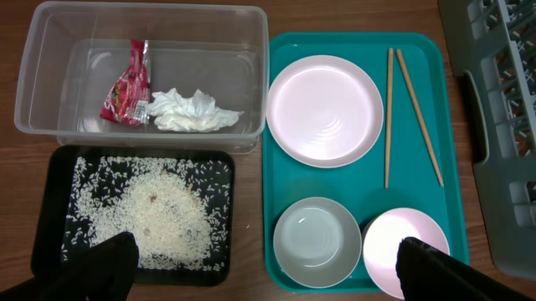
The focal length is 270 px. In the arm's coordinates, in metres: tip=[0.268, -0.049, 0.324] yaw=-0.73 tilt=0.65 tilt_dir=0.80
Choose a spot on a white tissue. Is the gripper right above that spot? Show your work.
White tissue: pixel (193, 114)
Where the gripper would land: (259, 215)
Gap right in the image ≈ -0.100 m
Gap up in the image ≈ 0.144 m
Image right, in the arm's axes = (cos(yaw), sin(yaw)) = (cos(-0.73), sin(-0.73)) = (0.745, -0.667)
Image up, in the arm's axes = (-sin(yaw), cos(yaw)) = (0.667, 0.745)
Move = gap right × image right + gap up × image up = -0.100 × (0.745, -0.667) + 0.144 × (0.667, 0.745) = (0.022, 0.174) m
Target = tip + move = (0.268, -0.049) + (0.022, 0.174) = (0.290, 0.125) m
Distance to move = √(0.022² + 0.174²) = 0.175 m
Lined up (within 0.02 m)? 0.175 ≥ 0.02, so no
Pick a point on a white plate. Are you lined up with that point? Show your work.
White plate: pixel (324, 109)
Where the gripper would land: (259, 215)
Gap right in the image ≈ 0.103 m
Gap up in the image ≈ 0.170 m
Image right, in the arm's axes = (cos(yaw), sin(yaw)) = (cos(-0.73), sin(-0.73)) = (0.745, -0.667)
Image up, in the arm's axes = (-sin(yaw), cos(yaw)) = (0.667, 0.745)
Move = gap right × image right + gap up × image up = 0.103 × (0.745, -0.667) + 0.170 × (0.667, 0.745) = (0.190, 0.058) m
Target = tip + move = (0.268, -0.049) + (0.190, 0.058) = (0.458, 0.009) m
Distance to move = √(0.190² + 0.058²) = 0.199 m
Lined up (within 0.02 m)? 0.199 ≥ 0.02, so no
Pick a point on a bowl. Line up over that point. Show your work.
Bowl: pixel (316, 234)
Where the gripper would land: (259, 215)
Gap right in the image ≈ 0.088 m
Gap up in the image ≈ -0.028 m
Image right, in the arm's axes = (cos(yaw), sin(yaw)) = (cos(-0.73), sin(-0.73)) = (0.745, -0.667)
Image up, in the arm's axes = (-sin(yaw), cos(yaw)) = (0.667, 0.745)
Move = gap right × image right + gap up × image up = 0.088 × (0.745, -0.667) + (-0.028) × (0.667, 0.745) = (0.047, -0.080) m
Target = tip + move = (0.268, -0.049) + (0.047, -0.080) = (0.315, -0.129) m
Distance to move = √(0.047² + (-0.080)²) = 0.093 m
Lined up before the move (within 0.02 m)? 0.093 ≥ 0.02, so no
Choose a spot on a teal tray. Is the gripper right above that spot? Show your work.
Teal tray: pixel (350, 183)
Where the gripper would land: (259, 215)
Gap right in the image ≈ 0.142 m
Gap up in the image ≈ 0.051 m
Image right, in the arm's axes = (cos(yaw), sin(yaw)) = (cos(-0.73), sin(-0.73)) = (0.745, -0.667)
Image up, in the arm's axes = (-sin(yaw), cos(yaw)) = (0.667, 0.745)
Move = gap right × image right + gap up × image up = 0.142 × (0.745, -0.667) + 0.051 × (0.667, 0.745) = (0.140, -0.057) m
Target = tip + move = (0.268, -0.049) + (0.140, -0.057) = (0.408, -0.106) m
Distance to move = √(0.140² + (-0.057)²) = 0.151 m
Lined up (within 0.02 m)? 0.151 ≥ 0.02, so no
